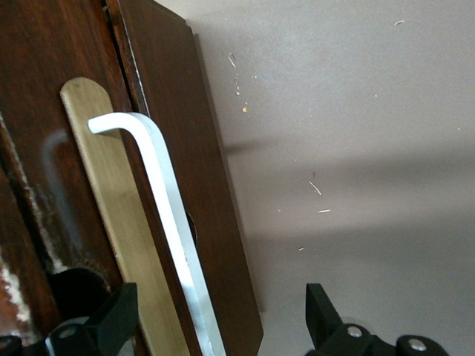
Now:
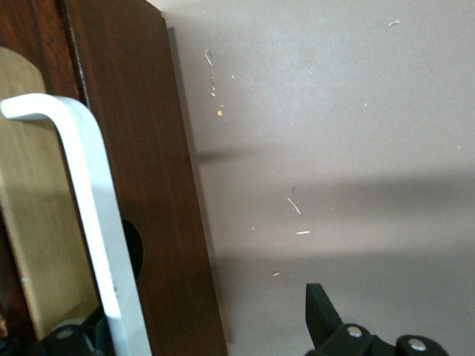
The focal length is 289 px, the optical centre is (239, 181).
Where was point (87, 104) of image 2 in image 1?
[148, 115]
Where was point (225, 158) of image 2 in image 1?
[251, 149]
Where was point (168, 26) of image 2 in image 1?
[194, 33]
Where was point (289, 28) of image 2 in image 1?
[304, 31]
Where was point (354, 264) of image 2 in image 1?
[370, 235]
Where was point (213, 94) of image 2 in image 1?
[238, 93]
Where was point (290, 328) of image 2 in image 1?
hidden
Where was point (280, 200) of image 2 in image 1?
[302, 184]
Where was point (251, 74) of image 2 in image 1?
[271, 73]
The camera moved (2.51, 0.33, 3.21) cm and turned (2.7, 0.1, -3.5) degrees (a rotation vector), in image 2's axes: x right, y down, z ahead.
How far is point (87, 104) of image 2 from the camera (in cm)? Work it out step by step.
In image 1: (148, 115)
Lens distortion: small
Without the rotation = (148, 115) rotated by (-2.7, -0.1, 3.5) degrees = (152, 124)
Disparity in x = 152 - 87 = 65 px
Pixels from centre = 152 - 239 = -87 px
Depth = (focal length * move right - pixels from centre * move ahead) / disparity = (289 * 2.51 - (-87) * 3.21) / 65 = (725.39 - (-279.27)) / 65 = 1004.66 / 65 = 15.5 cm
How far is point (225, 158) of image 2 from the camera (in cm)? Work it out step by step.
In image 1: (251, 149)
Lens distortion: small
Without the rotation = (251, 149) rotated by (-2.7, -0.1, 3.5) degrees = (252, 163)
Disparity in x = 252 - 225 = 27 px
Pixels from centre = 252 - 239 = 13 px
Depth = (focal length * move right - pixels from centre * move ahead) / disparity = (289 * 2.51 - 13 * 3.21) / 27 = (725.39 - 41.73) / 27 = 683.66 / 27 = 25.3 cm
